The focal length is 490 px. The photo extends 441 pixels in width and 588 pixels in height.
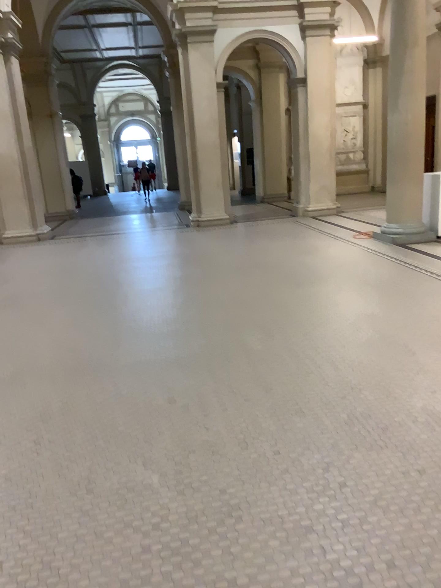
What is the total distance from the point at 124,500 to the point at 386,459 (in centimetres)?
128

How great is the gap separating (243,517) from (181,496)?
0.32 m

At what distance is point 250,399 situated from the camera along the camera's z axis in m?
3.09

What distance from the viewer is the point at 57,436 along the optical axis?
2820 mm

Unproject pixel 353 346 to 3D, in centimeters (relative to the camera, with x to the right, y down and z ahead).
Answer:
(105, 46, 381)

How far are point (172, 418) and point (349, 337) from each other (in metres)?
1.76

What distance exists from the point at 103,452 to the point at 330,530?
1259 millimetres

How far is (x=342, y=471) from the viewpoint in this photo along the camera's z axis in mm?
2348

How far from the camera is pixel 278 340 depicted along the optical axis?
4.04 meters

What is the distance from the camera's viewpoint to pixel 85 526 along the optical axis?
6.91 ft

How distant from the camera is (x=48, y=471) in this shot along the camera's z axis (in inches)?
98.8

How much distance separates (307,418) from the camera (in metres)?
2.83

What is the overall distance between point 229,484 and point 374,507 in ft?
2.14

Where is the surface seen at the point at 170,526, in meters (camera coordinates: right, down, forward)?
(-0.21, 1.01, 2.07)

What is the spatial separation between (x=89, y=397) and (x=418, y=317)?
114 inches

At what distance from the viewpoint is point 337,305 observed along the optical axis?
480cm

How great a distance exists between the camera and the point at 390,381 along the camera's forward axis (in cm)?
320

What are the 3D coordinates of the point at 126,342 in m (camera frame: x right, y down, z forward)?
(-0.81, 0.47, 4.22)
